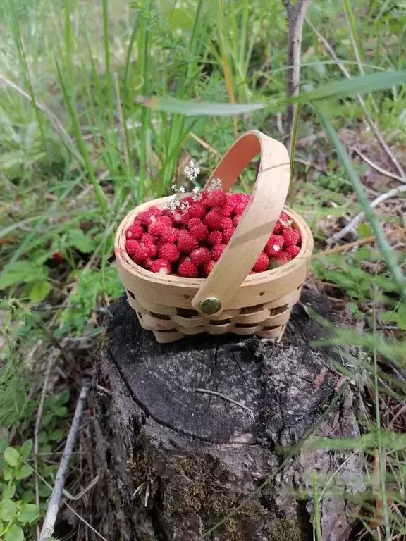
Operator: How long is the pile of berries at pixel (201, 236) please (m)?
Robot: 0.112 m
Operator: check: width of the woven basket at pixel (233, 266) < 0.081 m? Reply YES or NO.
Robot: NO
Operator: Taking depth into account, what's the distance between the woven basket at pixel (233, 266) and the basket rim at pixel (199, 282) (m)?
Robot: 0.031 m
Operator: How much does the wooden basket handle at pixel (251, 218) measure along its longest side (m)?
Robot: 0.106 m
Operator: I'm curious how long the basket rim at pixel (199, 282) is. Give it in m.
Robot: 0.123 m
